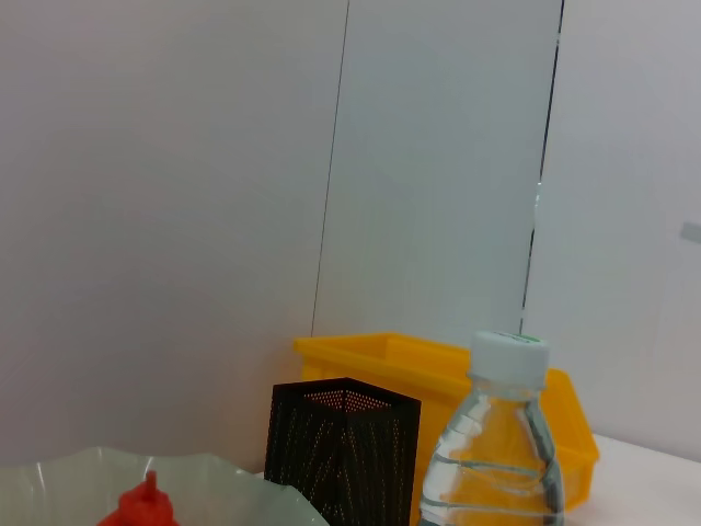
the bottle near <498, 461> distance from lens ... 27.1 cm
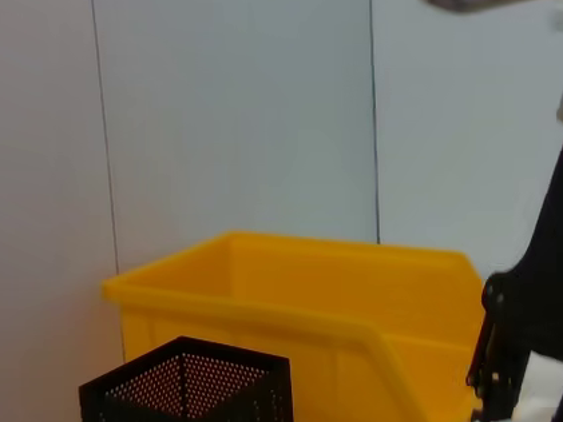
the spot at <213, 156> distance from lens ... 63.8 cm
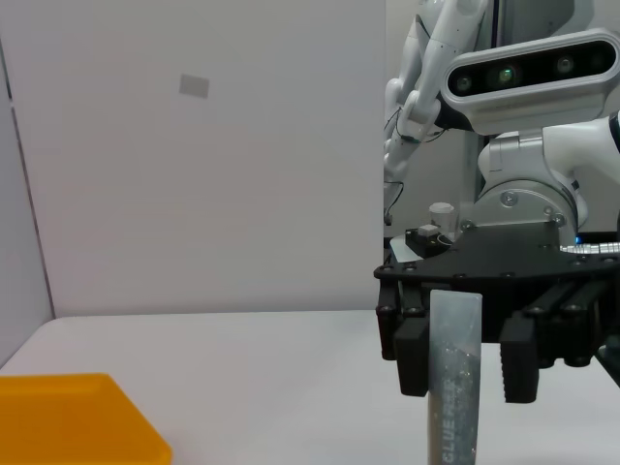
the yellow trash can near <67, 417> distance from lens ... 37.3 cm
